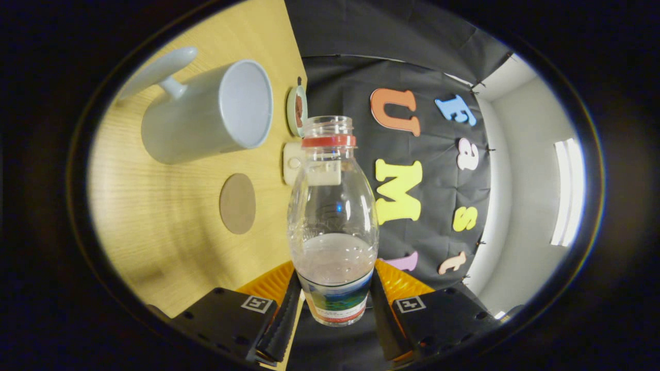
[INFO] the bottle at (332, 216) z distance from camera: 9.0 centimetres.
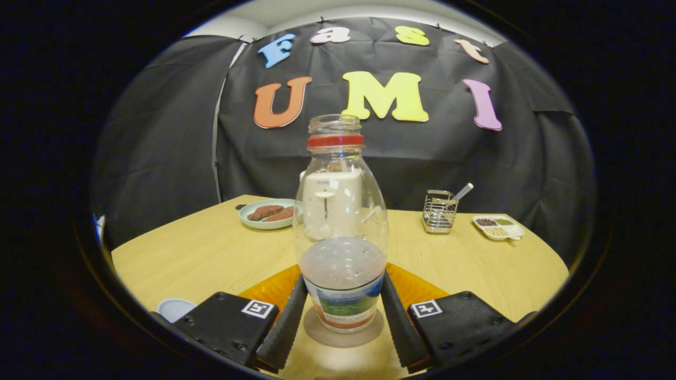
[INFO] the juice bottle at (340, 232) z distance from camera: 8.9 centimetres.
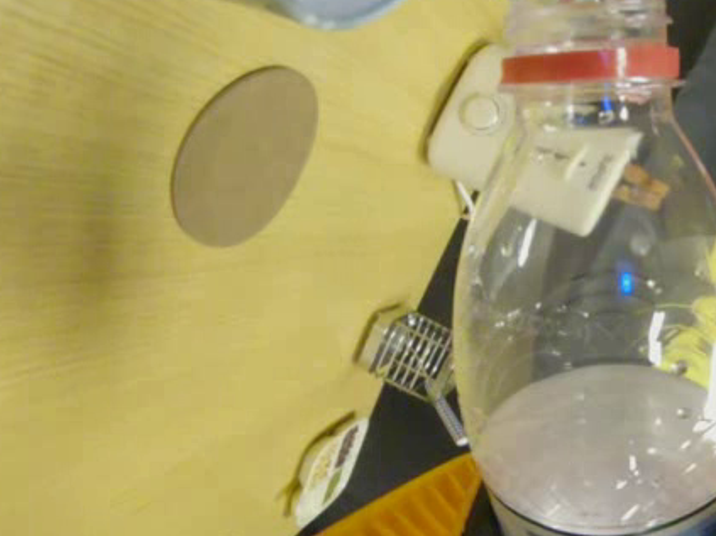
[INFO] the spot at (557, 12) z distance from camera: 7.9 centimetres.
